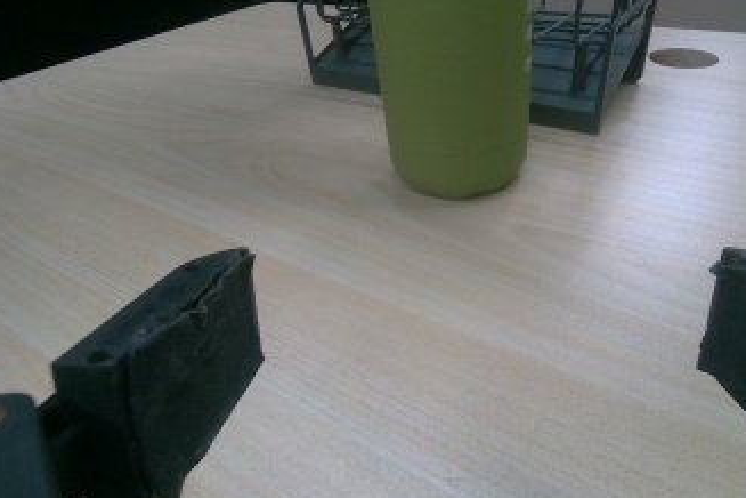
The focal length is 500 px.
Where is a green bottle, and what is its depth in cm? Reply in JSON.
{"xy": [448, 3], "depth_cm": 19.3}
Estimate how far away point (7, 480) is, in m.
0.046
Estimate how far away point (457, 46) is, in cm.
20.2
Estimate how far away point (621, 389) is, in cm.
15.0
